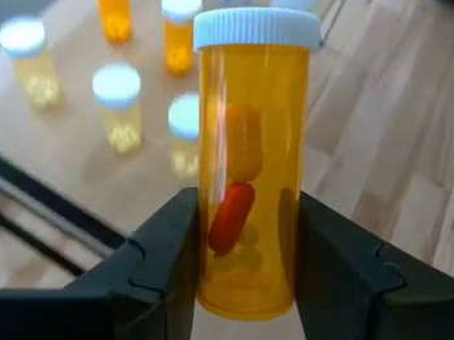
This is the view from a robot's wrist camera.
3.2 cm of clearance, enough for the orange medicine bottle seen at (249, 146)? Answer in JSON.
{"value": true}
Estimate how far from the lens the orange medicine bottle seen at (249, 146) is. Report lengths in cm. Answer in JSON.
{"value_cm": 8.5}
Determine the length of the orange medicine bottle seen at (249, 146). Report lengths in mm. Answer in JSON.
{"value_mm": 65}
